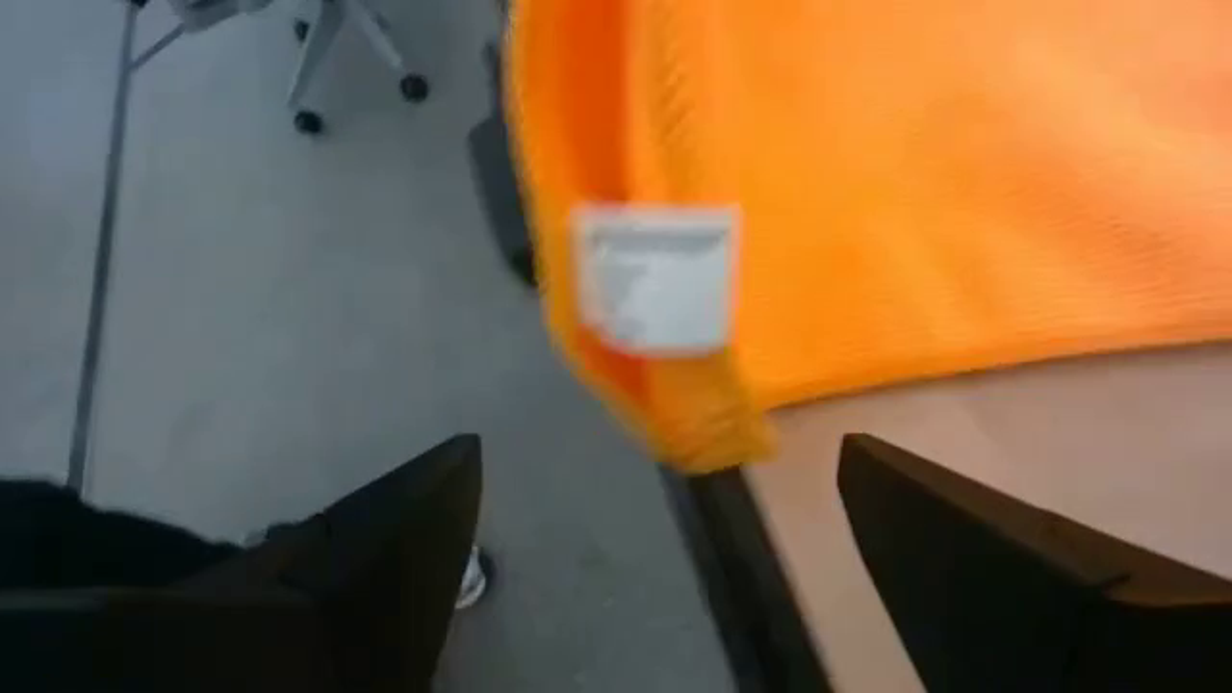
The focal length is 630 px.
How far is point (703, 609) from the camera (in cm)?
14.3
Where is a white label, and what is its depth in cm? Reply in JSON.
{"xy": [655, 280], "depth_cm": 9.4}
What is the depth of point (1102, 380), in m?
0.127
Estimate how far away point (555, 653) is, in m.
0.972
